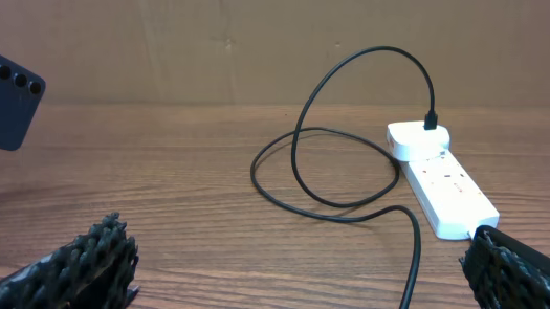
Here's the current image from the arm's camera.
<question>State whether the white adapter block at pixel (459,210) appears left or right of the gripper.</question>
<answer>right</answer>
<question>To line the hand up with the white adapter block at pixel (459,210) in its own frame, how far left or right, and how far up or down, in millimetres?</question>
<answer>148 right and 146 down</answer>
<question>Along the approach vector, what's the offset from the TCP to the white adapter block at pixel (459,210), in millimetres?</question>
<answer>192</answer>
